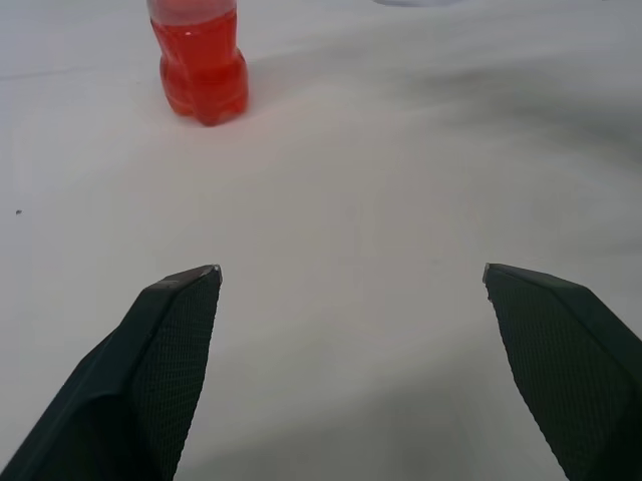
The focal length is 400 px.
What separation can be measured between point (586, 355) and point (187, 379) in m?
0.07

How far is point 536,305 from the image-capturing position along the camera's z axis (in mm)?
80

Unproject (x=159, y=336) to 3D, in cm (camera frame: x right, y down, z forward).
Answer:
(-2.7, 1.6, 6.6)

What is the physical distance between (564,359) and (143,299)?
3.05 inches

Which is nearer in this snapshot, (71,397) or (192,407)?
(71,397)

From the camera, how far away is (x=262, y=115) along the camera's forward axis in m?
0.27

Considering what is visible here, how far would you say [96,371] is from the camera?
60 millimetres

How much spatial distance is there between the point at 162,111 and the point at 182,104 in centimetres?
2.0

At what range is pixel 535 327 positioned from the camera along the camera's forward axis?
0.08 m

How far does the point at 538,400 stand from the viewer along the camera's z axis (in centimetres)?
7.9

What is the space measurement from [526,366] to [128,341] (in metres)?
0.08

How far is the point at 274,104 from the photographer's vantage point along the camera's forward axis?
0.28 m

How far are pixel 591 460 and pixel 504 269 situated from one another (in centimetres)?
4.3

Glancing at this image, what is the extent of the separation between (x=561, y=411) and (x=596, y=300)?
0.071 feet

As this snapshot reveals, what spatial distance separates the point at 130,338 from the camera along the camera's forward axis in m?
0.06

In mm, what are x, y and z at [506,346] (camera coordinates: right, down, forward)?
(43, 25, 92)

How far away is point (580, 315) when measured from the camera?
69 mm

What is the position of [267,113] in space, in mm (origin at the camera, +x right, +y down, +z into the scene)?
(-37, -89, 275)

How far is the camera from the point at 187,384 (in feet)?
0.25
